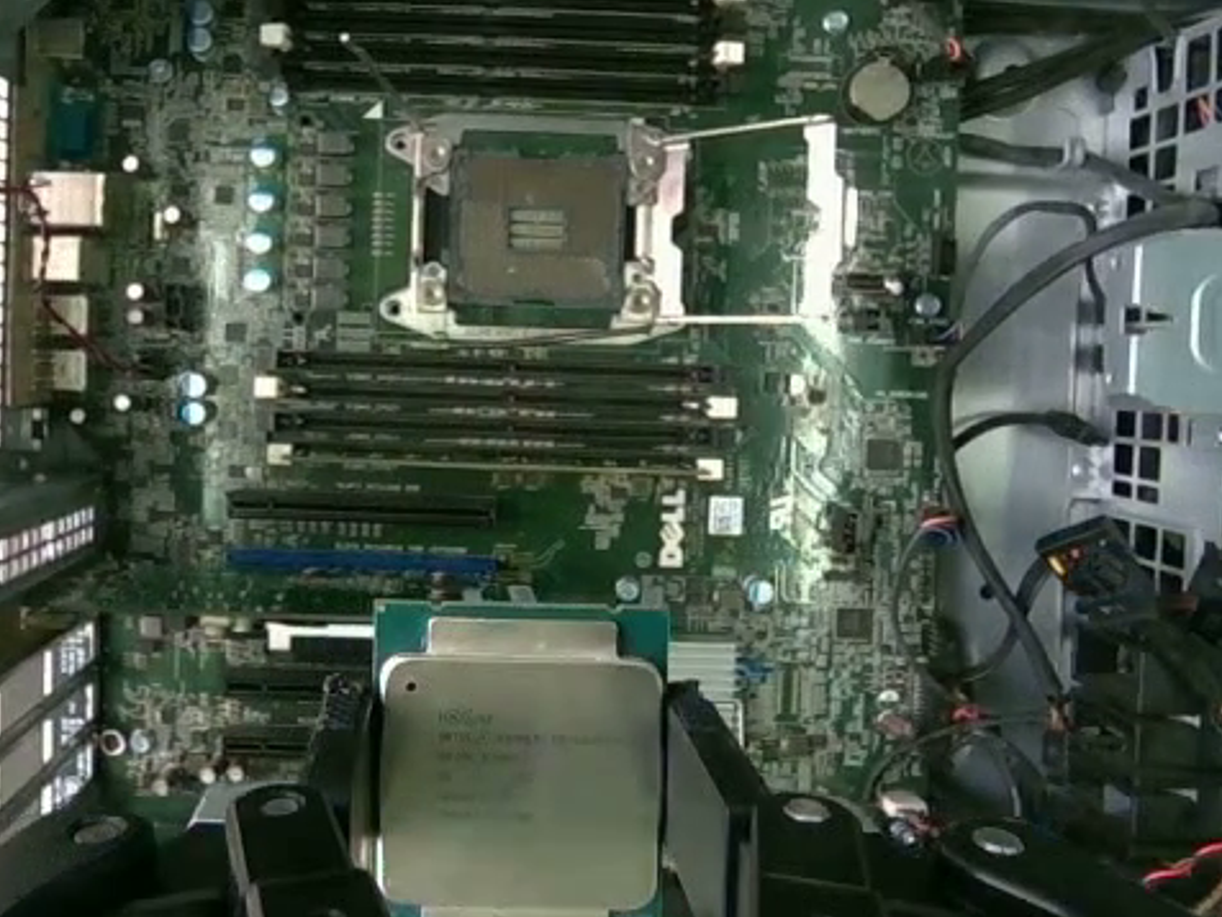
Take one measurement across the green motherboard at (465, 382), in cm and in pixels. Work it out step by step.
Actual size ≈ 29.4 cm
Opposite edges: (51, 388), (926, 376)
Apparent size = √((926 − 51)² + (388 − 376)²) = 875 px
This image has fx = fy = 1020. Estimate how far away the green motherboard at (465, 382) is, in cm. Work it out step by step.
Depth = focal length × actual size ÷ apparent size = 1020 × 29.4 ÷ 875 = 34.3 cm
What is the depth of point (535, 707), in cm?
15.3
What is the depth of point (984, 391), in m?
0.361
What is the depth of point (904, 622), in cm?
34.9
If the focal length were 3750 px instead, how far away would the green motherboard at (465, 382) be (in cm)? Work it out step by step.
Depth = focal length × actual size ÷ apparent size = 3750 × 29.4 ÷ 875 = 126.0 cm
